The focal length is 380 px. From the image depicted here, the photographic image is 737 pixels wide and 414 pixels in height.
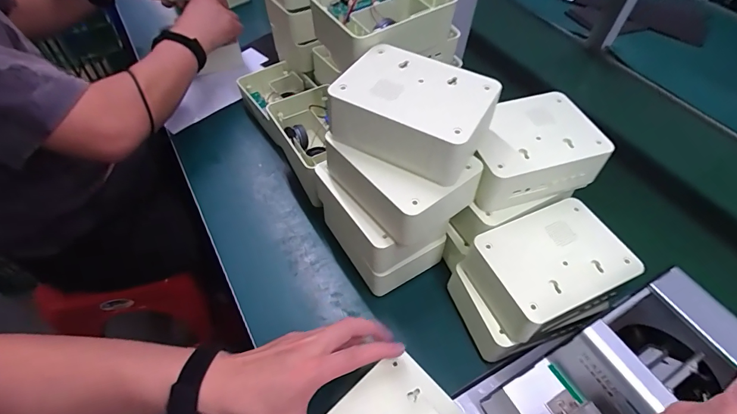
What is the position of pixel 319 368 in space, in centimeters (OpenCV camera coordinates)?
(-4.3, 14.2, 33.6)

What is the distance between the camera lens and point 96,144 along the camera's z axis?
0.450 m

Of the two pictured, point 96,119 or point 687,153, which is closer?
point 96,119

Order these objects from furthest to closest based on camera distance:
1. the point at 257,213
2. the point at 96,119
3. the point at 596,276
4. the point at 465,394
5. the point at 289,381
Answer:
the point at 257,213
the point at 96,119
the point at 465,394
the point at 596,276
the point at 289,381

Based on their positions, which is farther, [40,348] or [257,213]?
[257,213]

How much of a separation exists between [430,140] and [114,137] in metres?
0.374

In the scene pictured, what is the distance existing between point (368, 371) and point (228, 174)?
0.365 m

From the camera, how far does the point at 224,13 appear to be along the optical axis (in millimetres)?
657

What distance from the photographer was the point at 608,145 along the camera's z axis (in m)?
0.391

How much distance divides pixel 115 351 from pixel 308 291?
20.2 centimetres

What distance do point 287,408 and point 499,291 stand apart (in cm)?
22.2

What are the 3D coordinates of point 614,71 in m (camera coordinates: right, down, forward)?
(0.506, -0.280, 0.788)

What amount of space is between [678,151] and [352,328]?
73.2 centimetres

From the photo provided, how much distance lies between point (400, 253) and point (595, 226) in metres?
0.205

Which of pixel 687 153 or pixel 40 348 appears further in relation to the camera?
pixel 687 153

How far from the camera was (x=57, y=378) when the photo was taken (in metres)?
0.317

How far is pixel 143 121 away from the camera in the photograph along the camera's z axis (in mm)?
482

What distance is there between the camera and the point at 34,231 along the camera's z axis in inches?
23.39

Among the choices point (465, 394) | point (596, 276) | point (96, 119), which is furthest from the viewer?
point (96, 119)

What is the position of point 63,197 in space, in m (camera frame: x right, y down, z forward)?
(-0.475, -0.014, 0.596)

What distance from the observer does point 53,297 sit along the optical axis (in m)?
0.715

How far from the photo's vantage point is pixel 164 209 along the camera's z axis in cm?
68.5

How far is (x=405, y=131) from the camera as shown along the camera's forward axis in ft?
1.126
